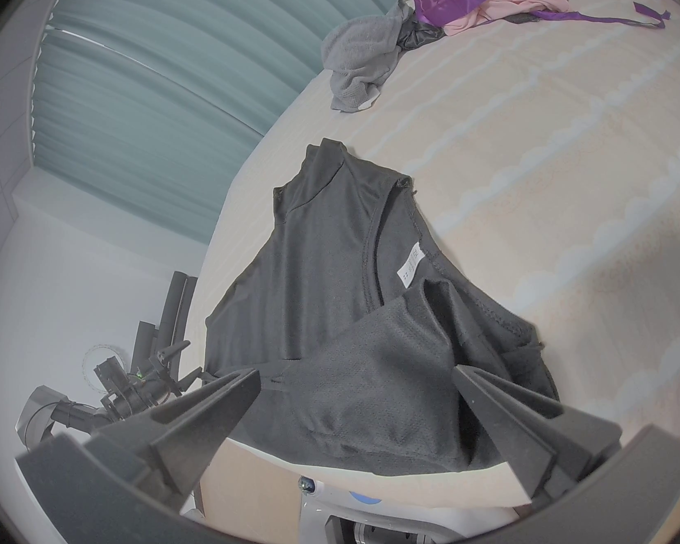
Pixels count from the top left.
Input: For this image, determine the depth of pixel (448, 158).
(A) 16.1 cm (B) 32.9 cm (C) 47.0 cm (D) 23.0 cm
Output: (A)
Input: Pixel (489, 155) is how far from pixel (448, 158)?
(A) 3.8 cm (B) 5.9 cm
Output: (A)
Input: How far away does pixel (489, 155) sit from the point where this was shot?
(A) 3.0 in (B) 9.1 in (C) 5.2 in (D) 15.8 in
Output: (C)
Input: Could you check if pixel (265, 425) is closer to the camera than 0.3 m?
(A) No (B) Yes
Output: (B)
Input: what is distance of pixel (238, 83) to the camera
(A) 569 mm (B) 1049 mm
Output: (B)
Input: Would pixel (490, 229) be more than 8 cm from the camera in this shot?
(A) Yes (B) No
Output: (A)
